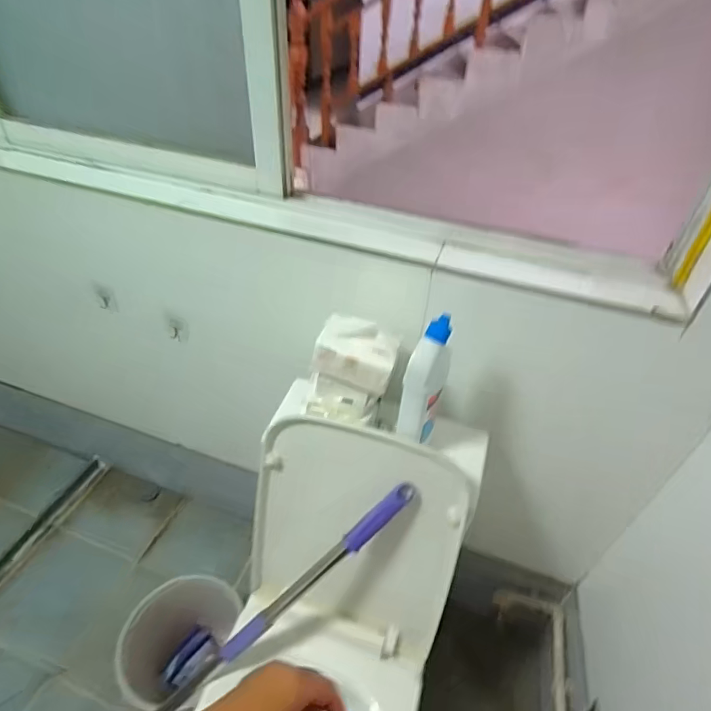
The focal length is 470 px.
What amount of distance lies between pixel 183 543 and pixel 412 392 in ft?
3.627

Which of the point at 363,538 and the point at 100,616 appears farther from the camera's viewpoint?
the point at 100,616

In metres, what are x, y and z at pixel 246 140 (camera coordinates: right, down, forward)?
(-0.177, -0.350, 0.763)

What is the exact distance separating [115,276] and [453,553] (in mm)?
1325

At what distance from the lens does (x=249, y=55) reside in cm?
68.7

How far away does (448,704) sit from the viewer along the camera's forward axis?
114.1 centimetres

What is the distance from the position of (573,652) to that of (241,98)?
127.8 centimetres

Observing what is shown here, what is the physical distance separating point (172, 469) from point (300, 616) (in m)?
0.846

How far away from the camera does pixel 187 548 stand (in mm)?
1429

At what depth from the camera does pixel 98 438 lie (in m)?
1.613

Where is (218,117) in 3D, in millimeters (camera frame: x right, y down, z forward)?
(-224, -390, 766)

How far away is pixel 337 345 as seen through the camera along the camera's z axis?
0.672 m

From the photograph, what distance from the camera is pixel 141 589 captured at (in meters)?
1.341

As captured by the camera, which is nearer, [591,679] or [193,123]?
[193,123]

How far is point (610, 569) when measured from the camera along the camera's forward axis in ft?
3.097

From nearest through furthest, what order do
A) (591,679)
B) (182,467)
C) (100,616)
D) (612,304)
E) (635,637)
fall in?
(612,304), (635,637), (591,679), (100,616), (182,467)

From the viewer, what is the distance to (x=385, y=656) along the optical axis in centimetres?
84.7

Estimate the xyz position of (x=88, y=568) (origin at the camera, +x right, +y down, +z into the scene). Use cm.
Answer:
(-75.4, 60.0, 132.0)

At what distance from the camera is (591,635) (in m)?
0.955

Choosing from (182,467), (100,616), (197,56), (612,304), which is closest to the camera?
(612,304)

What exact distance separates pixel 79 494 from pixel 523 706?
4.684 feet

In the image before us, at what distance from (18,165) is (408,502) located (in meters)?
1.093

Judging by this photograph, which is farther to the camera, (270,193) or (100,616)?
(100,616)
